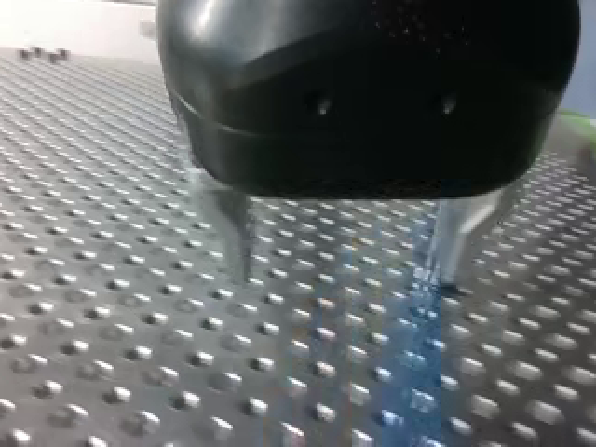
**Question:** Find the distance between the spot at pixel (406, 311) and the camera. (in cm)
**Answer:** 22.0 centimeters

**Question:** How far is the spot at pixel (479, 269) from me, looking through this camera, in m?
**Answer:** 0.259 meters

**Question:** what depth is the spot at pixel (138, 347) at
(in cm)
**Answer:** 18.6 centimeters

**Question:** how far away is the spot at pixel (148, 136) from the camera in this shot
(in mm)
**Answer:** 400 millimeters

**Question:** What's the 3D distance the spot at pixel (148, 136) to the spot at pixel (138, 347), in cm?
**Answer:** 24.2 centimeters

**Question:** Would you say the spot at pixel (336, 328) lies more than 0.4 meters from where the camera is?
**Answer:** No

